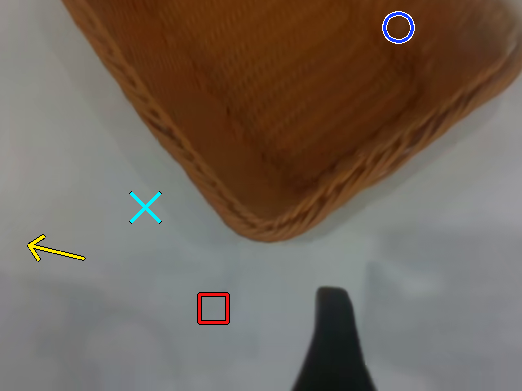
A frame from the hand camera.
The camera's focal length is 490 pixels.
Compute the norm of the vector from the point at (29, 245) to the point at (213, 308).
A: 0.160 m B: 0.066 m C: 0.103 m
A: 0.160 m

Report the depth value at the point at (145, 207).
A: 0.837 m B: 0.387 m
B: 0.387 m

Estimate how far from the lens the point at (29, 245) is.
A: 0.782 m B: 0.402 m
B: 0.402 m

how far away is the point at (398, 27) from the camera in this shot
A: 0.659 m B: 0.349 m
B: 0.349 m

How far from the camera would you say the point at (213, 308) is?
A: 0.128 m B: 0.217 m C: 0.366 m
C: 0.366 m

